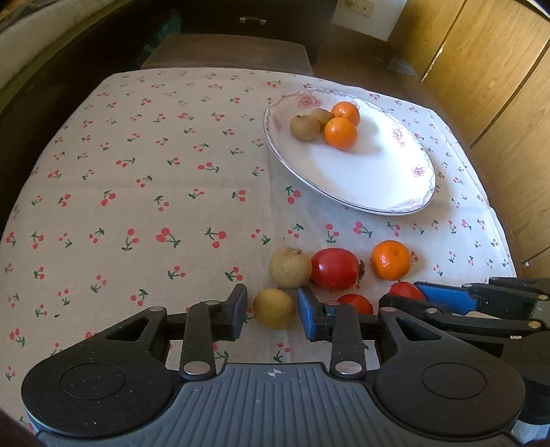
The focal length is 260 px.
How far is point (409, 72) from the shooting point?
0.909 m

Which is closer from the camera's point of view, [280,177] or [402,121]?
[280,177]

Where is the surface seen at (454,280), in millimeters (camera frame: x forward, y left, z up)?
(212, -184, -48)

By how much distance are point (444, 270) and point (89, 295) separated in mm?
310

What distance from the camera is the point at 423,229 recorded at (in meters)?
0.235

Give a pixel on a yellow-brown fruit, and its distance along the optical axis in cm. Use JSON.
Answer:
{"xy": [274, 308], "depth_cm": 14.6}

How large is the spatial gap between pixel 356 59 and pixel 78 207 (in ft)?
4.326

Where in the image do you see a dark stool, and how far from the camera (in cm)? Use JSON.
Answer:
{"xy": [227, 55], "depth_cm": 34.4}

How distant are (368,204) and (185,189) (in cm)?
16.3

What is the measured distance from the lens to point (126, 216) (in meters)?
0.181

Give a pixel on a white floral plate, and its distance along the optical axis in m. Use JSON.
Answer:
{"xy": [371, 179], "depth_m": 0.246}

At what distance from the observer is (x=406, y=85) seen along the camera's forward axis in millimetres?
954

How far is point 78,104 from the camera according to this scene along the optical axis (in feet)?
0.886

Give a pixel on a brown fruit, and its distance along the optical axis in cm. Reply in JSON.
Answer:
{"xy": [289, 267], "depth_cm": 16.5}

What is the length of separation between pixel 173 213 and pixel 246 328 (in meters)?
0.104

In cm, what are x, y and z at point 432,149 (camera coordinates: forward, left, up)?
(31.3, -23.3, 12.2)

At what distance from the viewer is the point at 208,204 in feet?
0.663

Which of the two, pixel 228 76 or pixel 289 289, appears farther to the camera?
pixel 228 76

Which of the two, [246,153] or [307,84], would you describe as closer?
[246,153]

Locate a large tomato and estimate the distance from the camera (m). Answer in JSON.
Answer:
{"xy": [334, 269], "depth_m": 0.170}

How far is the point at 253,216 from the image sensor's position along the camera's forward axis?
0.673 feet

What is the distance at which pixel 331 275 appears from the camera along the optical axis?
16.9 centimetres
